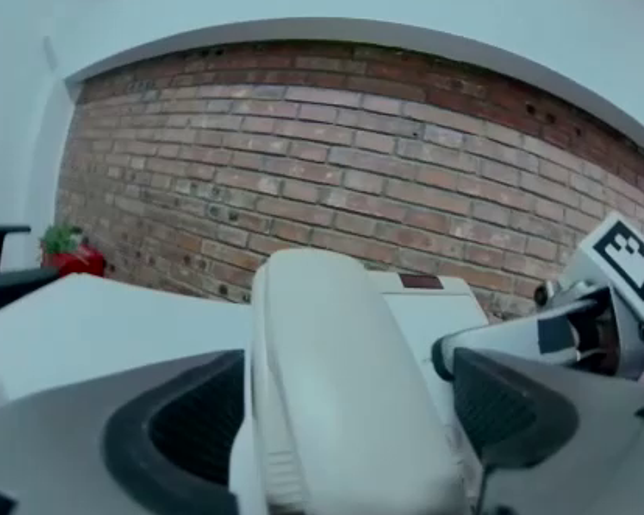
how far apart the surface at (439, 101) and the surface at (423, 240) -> They're about 15.4 inches apart.
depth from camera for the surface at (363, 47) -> The depth is 21.3 inches.
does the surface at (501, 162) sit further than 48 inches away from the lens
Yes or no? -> No.
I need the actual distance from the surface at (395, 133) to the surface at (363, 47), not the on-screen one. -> Best guess: 12.0 inches.
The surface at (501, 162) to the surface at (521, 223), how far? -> My estimate is 7.0 inches.
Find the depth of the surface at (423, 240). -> 22.5 inches or so.
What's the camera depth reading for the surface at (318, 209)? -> The depth is 24.7 inches.
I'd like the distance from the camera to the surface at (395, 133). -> The depth is 21.8 inches.
